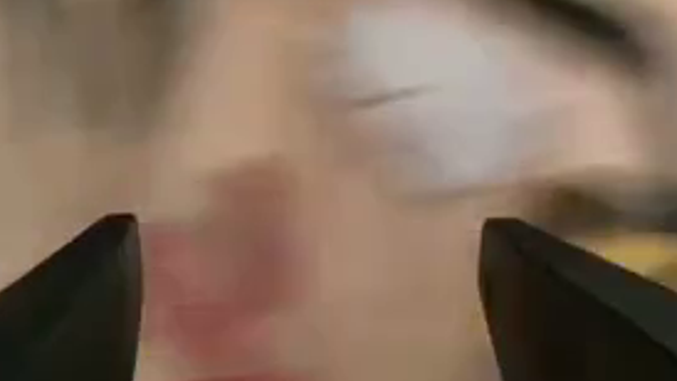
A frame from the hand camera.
viewer distance to point 92,97	38 cm.
Euclidean point 75,122–point 295,179	12 cm.
lens-to-point 658,379 distance	7 cm.
